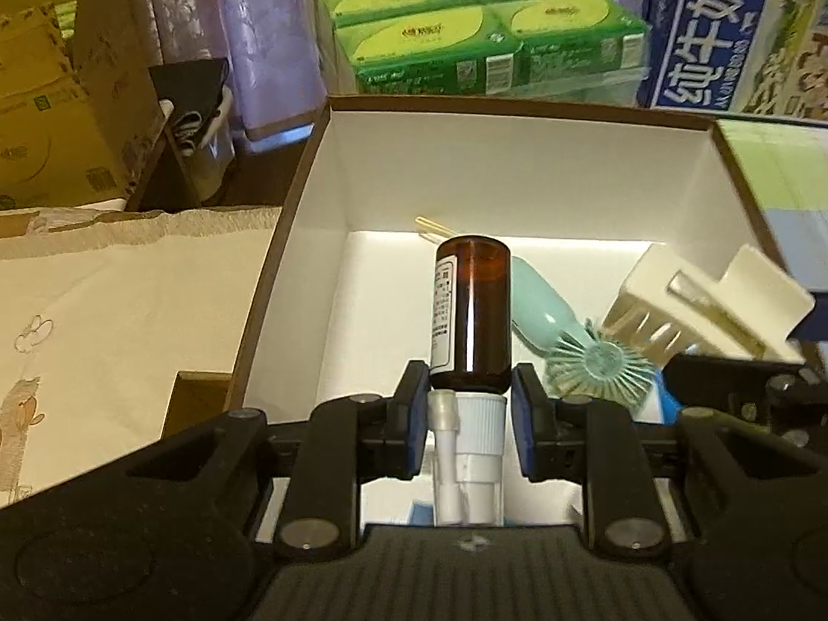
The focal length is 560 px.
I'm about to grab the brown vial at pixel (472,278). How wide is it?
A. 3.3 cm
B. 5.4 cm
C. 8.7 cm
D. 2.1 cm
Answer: D
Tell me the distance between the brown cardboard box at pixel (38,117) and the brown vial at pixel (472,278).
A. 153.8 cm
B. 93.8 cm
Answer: B
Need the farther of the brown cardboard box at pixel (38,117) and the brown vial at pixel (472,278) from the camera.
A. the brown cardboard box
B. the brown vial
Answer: A
